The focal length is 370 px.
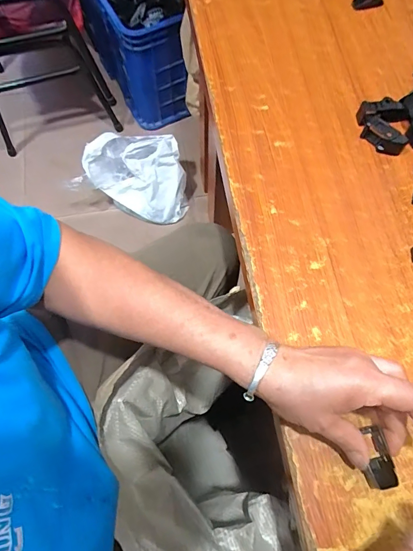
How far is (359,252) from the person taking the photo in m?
0.404

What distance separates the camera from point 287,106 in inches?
19.00

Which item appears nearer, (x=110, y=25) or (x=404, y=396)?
(x=404, y=396)

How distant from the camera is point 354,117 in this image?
478 millimetres

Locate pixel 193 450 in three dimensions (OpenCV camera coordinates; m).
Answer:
(-0.026, 0.351, 0.706)

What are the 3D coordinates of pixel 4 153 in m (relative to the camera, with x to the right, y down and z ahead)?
(-0.646, -0.381, 1.211)

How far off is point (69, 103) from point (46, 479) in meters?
1.224

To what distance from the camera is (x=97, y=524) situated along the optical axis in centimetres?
29.5

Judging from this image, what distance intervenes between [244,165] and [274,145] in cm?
4.5

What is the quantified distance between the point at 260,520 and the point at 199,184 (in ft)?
3.047

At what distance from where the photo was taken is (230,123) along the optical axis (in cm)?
47.6

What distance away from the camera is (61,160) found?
1216 millimetres

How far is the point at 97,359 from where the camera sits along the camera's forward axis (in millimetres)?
432

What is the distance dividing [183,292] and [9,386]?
0.500ft

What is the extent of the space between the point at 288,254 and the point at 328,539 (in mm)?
264

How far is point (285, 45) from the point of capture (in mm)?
534

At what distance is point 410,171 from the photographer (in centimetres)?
44.8

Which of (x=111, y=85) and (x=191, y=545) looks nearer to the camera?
(x=191, y=545)

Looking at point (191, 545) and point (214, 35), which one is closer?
point (191, 545)

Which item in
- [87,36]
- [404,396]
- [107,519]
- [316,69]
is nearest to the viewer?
[404,396]

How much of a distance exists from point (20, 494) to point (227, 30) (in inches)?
23.32

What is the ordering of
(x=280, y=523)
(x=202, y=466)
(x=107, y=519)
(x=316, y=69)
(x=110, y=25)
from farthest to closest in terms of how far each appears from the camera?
(x=110, y=25) > (x=202, y=466) > (x=316, y=69) > (x=280, y=523) > (x=107, y=519)

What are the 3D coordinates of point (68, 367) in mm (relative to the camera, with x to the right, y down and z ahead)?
(-160, 109, 419)
